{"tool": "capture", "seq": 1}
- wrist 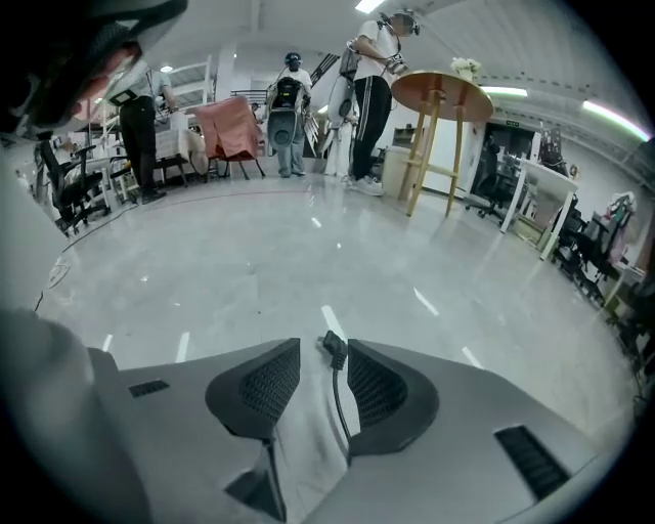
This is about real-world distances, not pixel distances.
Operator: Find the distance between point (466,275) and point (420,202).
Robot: From point (466,275) to point (420,202) it is 108.9 centimetres.
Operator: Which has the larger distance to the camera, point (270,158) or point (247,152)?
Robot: Of point (270,158) and point (247,152), the more remote from the camera is point (270,158).
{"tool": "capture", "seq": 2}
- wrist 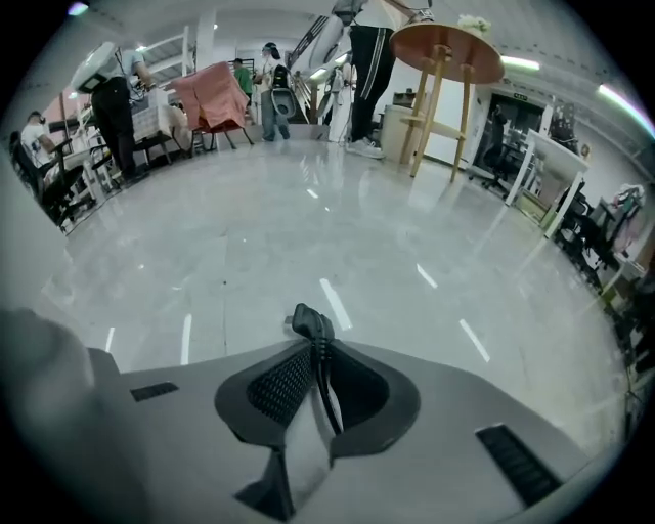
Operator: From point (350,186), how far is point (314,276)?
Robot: Taking depth into account, point (350,186) and point (314,276) are 32.1 centimetres apart.
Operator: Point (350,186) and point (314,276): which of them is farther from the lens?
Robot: Given point (350,186) and point (314,276), the farther one from the lens is point (350,186).
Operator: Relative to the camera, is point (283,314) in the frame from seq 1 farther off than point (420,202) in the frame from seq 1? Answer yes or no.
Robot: No.
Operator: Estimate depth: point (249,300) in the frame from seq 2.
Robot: The camera's distance to point (249,300) in the frame from seq 2 comes out to 13.8 centimetres.
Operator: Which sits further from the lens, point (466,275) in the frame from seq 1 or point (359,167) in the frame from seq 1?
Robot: Comparing point (359,167) in the frame from seq 1 with point (466,275) in the frame from seq 1, the object at greater depth is point (359,167) in the frame from seq 1.
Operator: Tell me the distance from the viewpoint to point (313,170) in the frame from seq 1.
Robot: Measured from the camera, point (313,170) in the frame from seq 1 is 284.7 centimetres away.
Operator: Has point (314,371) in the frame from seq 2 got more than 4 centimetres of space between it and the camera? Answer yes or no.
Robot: Yes.
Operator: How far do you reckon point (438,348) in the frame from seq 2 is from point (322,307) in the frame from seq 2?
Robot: Point (322,307) in the frame from seq 2 lies at a distance from point (438,348) in the frame from seq 2 of about 11.7 centimetres.
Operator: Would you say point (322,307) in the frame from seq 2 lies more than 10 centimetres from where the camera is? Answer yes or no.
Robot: Yes.
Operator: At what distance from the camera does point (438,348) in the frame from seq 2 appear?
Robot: The depth of point (438,348) in the frame from seq 2 is 11.4 centimetres.
